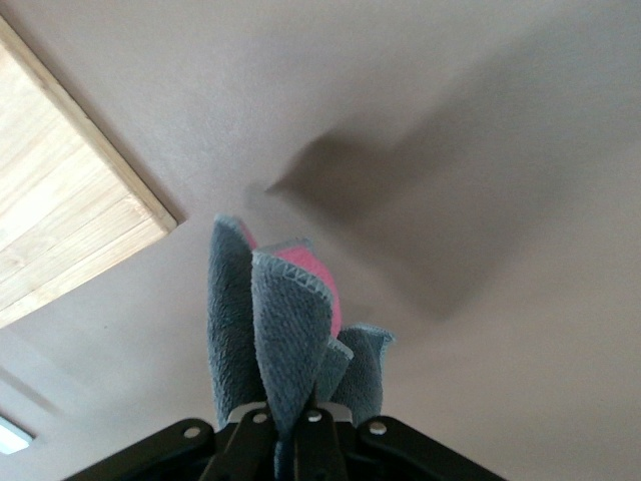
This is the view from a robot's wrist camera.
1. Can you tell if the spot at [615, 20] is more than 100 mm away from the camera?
Yes.
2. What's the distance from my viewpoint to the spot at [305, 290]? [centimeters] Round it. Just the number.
13
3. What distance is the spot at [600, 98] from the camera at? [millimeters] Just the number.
205
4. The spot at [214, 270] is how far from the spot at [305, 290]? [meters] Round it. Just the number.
0.08
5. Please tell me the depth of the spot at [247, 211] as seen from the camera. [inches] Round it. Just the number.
12
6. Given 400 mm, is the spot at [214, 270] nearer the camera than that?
Yes.
